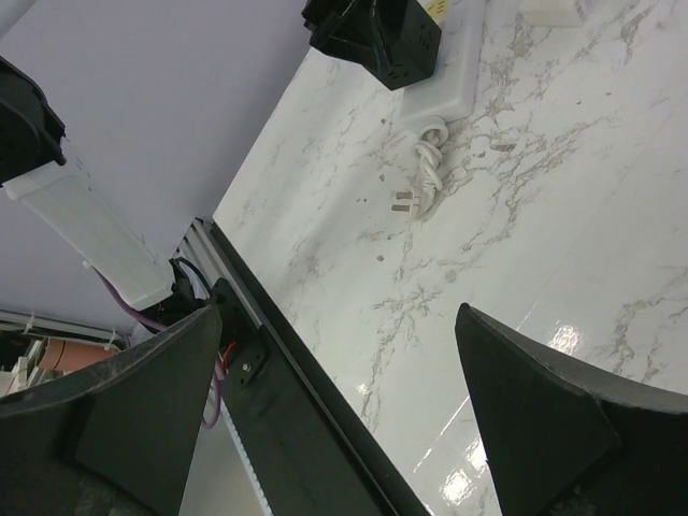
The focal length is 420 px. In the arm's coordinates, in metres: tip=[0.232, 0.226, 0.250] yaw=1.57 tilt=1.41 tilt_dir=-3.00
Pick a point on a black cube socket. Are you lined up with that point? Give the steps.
Black cube socket: at (390, 37)
Going straight down, the gripper lands at: (552, 398)
Offset right in the image ~ -0.035 m
Offset up in the image ~ 0.319 m
Image right, in the arm's axes = (cos(yaw), sin(yaw)) = (cos(1.57), sin(1.57)) = (0.001, 1.000)
Image up, in the arm's axes = (-sin(yaw), cos(yaw)) = (-1.000, 0.001)
Move = offset right * image right + offset up * image up = -0.035 * (0.001, 1.000) + 0.319 * (-1.000, 0.001) = (-0.319, -0.035) m
New position = tip + move = (0.232, 0.226) + (-0.319, -0.035) = (-0.087, 0.191) m
Distance to move = sqrt((-0.319)**2 + (-0.035)**2) = 0.321 m
Lined up (within 0.02 m)? 0.321 >= 0.02, so no
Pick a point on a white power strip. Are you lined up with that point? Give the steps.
White power strip: at (438, 101)
Going straight down, the gripper lands at: (552, 398)
Offset right in the image ~ -0.033 m
Offset up in the image ~ 0.298 m
Image right, in the arm's axes = (cos(yaw), sin(yaw)) = (cos(1.57), sin(1.57)) = (0.001, 1.000)
Image up, in the arm's axes = (-sin(yaw), cos(yaw)) = (-1.000, 0.001)
Move = offset right * image right + offset up * image up = -0.033 * (0.001, 1.000) + 0.298 * (-1.000, 0.001) = (-0.298, -0.033) m
New position = tip + move = (0.232, 0.226) + (-0.298, -0.033) = (-0.066, 0.193) m
Distance to move = sqrt((-0.298)**2 + (-0.033)**2) = 0.300 m
Lined up (within 0.02 m)? 0.300 >= 0.02, so no
